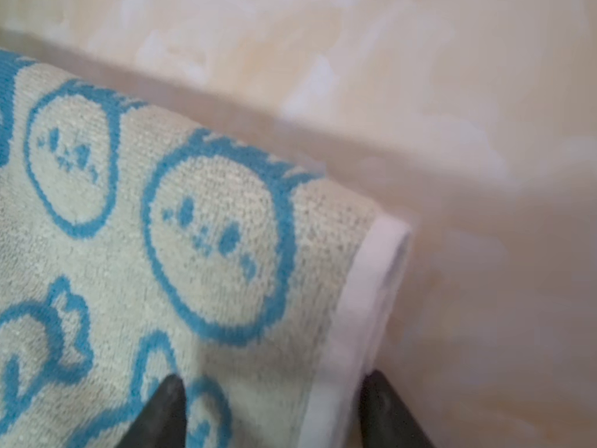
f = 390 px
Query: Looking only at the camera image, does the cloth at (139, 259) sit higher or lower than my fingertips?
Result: Higher.
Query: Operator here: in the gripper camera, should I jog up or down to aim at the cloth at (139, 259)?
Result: Up.
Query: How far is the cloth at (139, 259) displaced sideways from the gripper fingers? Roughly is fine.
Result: Left 0.04 m.
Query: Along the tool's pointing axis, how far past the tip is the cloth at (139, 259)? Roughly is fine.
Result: 0.03 m.
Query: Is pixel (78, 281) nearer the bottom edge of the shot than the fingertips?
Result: No.
